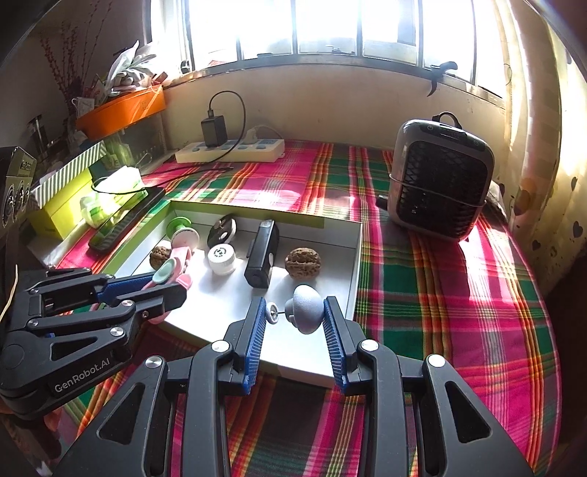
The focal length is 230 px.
I need the actual distance from the plaid cloth at <440, 294> to the grey heater at <440, 180>, not the on-screen one. (Unit: inches) -> 5 in.
the depth at the plaid cloth at <440, 294>? (Unit: inches) -> 7 in.
Hey, which is nearer the camera, the grey mushroom-shaped knob at <306, 310> or the grey heater at <440, 180>? -> The grey mushroom-shaped knob.
